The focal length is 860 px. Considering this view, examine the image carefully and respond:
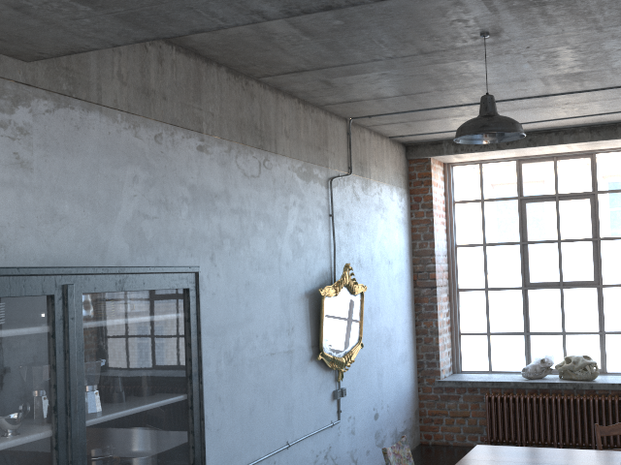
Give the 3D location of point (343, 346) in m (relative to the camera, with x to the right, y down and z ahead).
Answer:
(0.33, 1.15, 8.64)

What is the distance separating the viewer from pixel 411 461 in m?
6.33

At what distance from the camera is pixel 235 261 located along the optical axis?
6709 millimetres

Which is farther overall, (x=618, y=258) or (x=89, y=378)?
(x=618, y=258)

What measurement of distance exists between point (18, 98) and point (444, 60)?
3.59 meters

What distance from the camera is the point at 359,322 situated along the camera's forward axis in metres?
9.04

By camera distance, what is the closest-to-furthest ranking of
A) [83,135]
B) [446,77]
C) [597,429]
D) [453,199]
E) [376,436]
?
[83,135]
[597,429]
[446,77]
[376,436]
[453,199]

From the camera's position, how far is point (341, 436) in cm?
858

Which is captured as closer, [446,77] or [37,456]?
[37,456]

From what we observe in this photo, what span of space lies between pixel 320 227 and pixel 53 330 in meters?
4.75

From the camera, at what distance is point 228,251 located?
6.61 meters

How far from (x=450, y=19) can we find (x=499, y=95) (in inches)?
107

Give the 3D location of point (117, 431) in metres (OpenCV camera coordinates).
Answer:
(-0.96, 0.99, 4.25)

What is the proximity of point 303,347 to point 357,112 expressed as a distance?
261 centimetres

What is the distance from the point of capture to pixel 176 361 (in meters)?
4.78

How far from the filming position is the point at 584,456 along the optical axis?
19.6 feet

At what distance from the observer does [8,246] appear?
14.5ft

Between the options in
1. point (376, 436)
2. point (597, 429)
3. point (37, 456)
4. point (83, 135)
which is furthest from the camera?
point (376, 436)

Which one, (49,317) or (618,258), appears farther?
(618,258)

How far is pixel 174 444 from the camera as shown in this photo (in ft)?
15.5

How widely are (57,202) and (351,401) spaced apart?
193 inches

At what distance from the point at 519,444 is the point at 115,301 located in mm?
7415

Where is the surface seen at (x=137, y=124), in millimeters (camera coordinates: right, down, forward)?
(-1124, -701, 5568)
